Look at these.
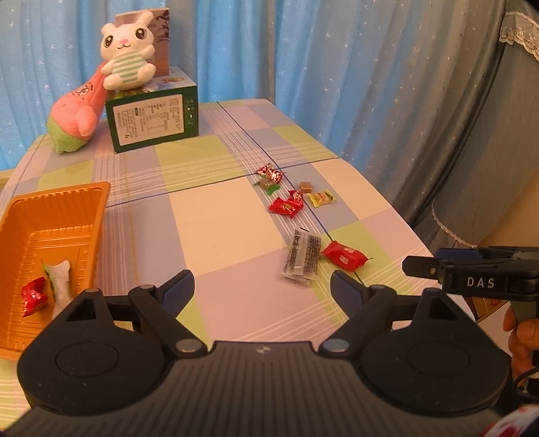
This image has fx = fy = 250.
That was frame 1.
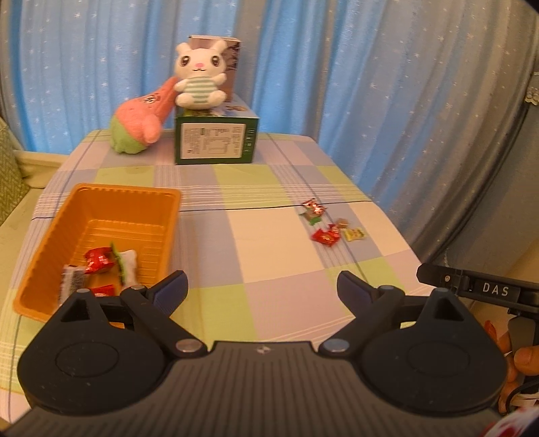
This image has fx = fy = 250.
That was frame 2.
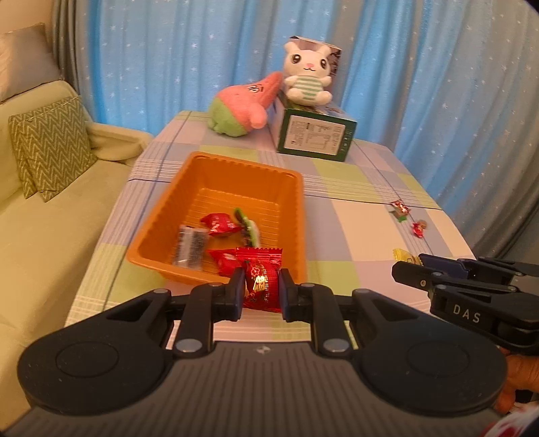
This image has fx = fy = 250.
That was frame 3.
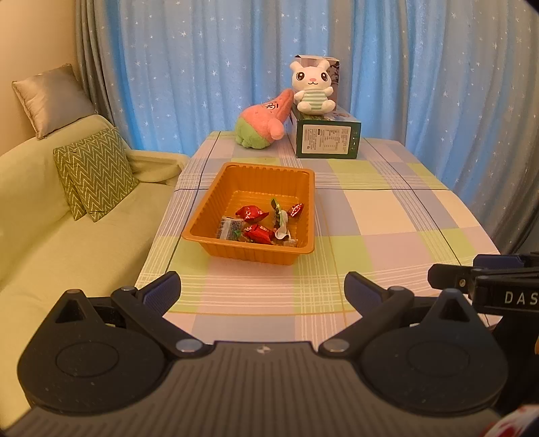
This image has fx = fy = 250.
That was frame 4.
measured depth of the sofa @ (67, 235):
93.1 cm
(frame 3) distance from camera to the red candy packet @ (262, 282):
14.5 cm
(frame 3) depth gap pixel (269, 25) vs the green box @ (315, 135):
11.6 cm
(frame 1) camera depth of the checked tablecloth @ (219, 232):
36.9 cm
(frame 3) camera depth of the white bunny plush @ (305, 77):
56.6 cm
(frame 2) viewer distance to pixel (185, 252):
39.8 cm
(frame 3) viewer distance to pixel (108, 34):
81.2 cm
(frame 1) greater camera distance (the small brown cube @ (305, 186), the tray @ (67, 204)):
the small brown cube
